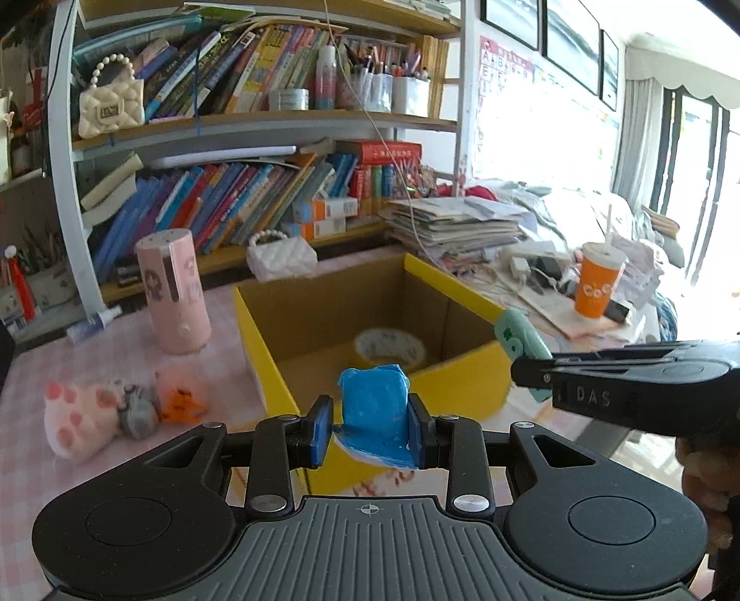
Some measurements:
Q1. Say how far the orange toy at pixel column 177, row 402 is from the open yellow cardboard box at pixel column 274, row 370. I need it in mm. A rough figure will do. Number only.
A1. 158

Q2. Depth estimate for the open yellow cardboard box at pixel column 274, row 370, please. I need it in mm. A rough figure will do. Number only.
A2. 244

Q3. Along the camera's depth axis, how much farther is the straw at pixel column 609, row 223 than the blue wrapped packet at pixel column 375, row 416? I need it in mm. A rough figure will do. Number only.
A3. 330

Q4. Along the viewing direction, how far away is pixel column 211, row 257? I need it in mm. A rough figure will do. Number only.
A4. 662

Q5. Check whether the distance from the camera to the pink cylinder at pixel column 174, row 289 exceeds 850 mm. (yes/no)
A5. No

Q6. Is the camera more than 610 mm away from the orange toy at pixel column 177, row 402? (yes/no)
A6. No

